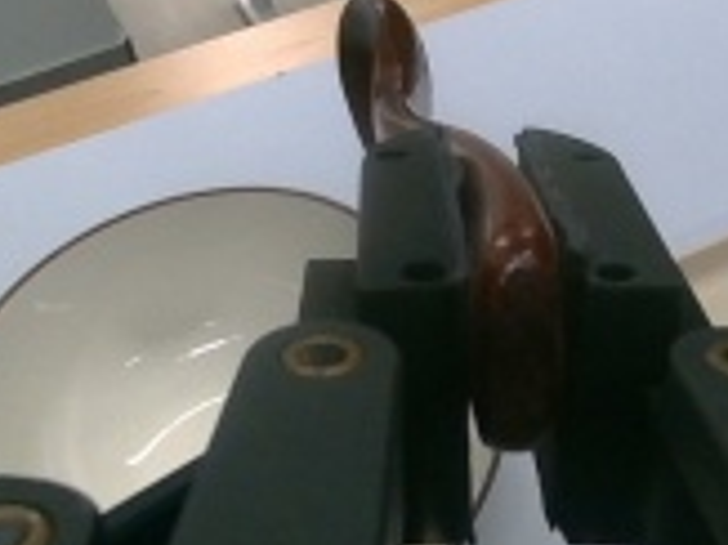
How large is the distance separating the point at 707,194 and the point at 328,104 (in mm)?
176

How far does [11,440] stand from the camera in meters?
0.251

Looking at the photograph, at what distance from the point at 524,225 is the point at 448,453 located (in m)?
0.023

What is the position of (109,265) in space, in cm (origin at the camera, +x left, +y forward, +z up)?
(7.1, 27.8, 0.2)

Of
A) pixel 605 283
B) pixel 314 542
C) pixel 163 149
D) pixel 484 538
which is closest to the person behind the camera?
pixel 314 542

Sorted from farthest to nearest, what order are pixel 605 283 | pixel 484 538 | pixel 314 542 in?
1. pixel 484 538
2. pixel 605 283
3. pixel 314 542

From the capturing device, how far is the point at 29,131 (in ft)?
1.687

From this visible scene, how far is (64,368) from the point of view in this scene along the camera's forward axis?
0.272 metres

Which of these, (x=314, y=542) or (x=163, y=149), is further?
(x=163, y=149)

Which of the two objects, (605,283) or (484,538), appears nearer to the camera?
(605,283)

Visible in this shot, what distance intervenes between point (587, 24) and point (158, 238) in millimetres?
275

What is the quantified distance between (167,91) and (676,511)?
1.557 feet

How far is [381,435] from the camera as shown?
0.068 metres

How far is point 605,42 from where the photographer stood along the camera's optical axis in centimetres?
45.3

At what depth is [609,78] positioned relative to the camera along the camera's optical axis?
1.406 ft

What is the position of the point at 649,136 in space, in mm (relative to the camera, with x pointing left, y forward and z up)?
(-118, 392, 56)

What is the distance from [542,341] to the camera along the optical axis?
89 millimetres

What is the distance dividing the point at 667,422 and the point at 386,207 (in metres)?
0.035

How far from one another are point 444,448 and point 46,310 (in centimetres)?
20.4

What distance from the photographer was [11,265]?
395 mm

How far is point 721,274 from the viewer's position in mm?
321

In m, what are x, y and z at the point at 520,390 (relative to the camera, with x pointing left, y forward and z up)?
(-0.015, 0.091, -0.011)
